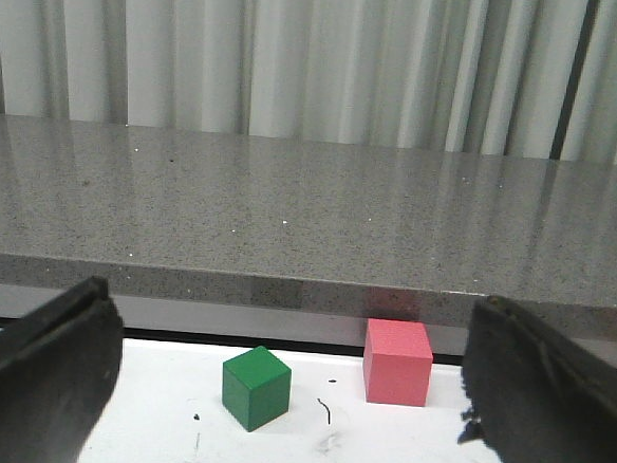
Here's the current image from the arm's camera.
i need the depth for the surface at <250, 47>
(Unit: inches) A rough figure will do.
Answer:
45 in.
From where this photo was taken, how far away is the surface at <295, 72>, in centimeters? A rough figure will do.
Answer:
114 cm.
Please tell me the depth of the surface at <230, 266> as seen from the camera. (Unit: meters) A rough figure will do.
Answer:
0.58 m.
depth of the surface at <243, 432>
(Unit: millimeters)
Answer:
491 mm.
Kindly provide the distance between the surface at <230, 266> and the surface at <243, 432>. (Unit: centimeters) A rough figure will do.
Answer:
17 cm.
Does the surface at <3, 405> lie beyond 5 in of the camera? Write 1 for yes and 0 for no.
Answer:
0
